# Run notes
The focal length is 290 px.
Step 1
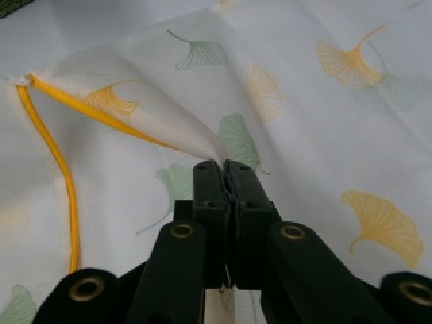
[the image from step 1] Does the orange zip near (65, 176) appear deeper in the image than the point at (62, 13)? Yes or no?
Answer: No
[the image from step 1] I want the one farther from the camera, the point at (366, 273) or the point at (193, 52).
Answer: The point at (193, 52)
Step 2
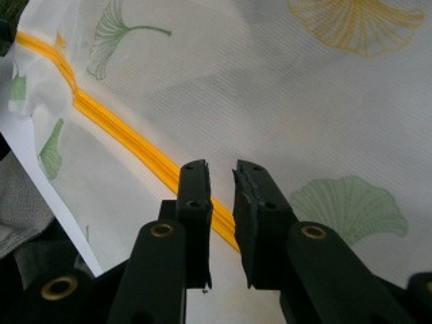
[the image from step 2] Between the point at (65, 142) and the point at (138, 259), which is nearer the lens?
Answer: The point at (138, 259)
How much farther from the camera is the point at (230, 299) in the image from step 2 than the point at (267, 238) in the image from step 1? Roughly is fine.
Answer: 78 millimeters
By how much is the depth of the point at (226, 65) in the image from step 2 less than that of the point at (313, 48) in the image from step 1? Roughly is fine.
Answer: 81 millimeters
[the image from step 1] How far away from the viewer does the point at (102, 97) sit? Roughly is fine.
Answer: Roughly 172 millimeters
